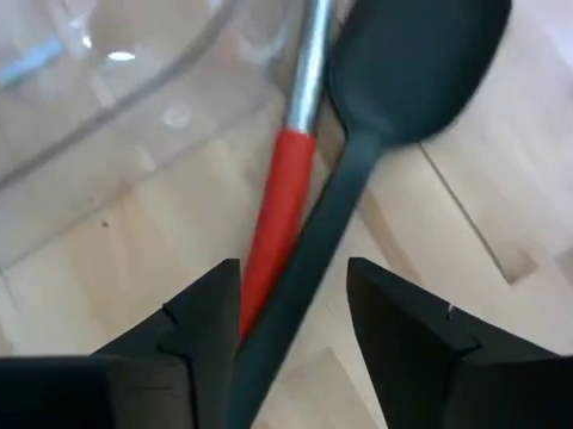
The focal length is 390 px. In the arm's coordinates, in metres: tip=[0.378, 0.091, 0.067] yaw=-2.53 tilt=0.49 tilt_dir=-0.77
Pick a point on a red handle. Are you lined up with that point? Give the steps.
Red handle: pixel (278, 204)
Where the gripper would land: (304, 271)
Offset right in the image ≈ -0.012 m
Offset up in the image ≈ 0.029 m
Image right, in the arm's axes = (cos(yaw), sin(yaw)) = (cos(-2.53), sin(-2.53)) = (-0.819, -0.574)
Image up, in the arm's axes = (-sin(yaw), cos(yaw)) = (0.574, -0.819)
Move = offset right × image right + offset up × image up = -0.012 × (-0.819, -0.574) + 0.029 × (0.574, -0.819) = (0.026, -0.017) m
Target = tip + move = (0.378, 0.091) + (0.026, -0.017) = (0.404, 0.074) m
Length of the move = √(0.026² + (-0.017)²) = 0.031 m
Lined up (within 0.02 m)? 0.031 ≥ 0.02, so no
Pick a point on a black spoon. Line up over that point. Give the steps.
Black spoon: pixel (411, 54)
Where the gripper would land: (304, 271)
Offset right in the image ≈ 0.051 m
Offset up in the image ≈ 0.102 m
Image right, in the arm's axes = (cos(yaw), sin(yaw)) = (cos(-2.53), sin(-2.53)) = (-0.819, -0.574)
Image up, in the arm's axes = (-sin(yaw), cos(yaw)) = (0.574, -0.819)
Move = offset right × image right + offset up × image up = 0.051 × (-0.819, -0.574) + 0.102 × (0.574, -0.819) = (0.017, -0.113) m
Target = tip + move = (0.378, 0.091) + (0.017, -0.113) = (0.395, -0.022) m
Length of the move = √(0.017² + (-0.113)²) = 0.114 m
Already lined up (within 0.02 m)? 0.114 ≥ 0.02, so no
